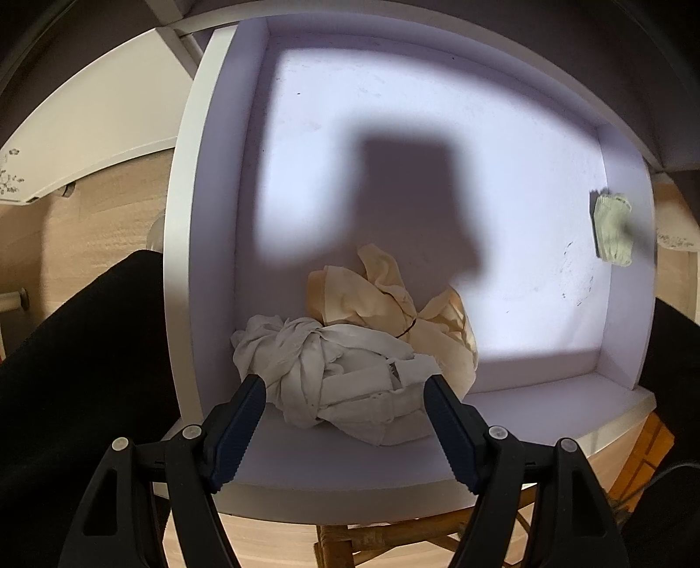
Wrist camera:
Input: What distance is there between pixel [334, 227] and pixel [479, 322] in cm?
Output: 13.3 centimetres
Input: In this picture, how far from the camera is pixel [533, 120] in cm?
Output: 16.7 centimetres
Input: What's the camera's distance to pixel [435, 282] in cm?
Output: 18.7 centimetres
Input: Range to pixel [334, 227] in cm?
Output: 17.6 centimetres
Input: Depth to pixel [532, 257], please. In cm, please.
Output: 19.0 centimetres
